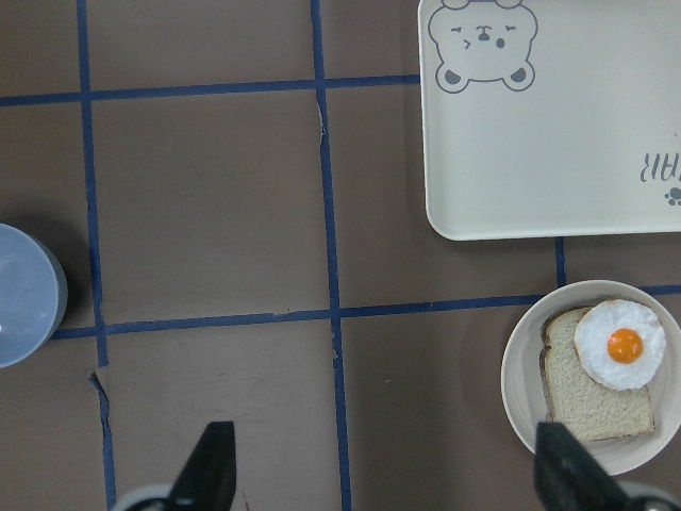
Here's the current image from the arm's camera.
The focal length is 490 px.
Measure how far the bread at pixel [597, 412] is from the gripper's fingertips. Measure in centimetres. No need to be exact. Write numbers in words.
forty-three centimetres
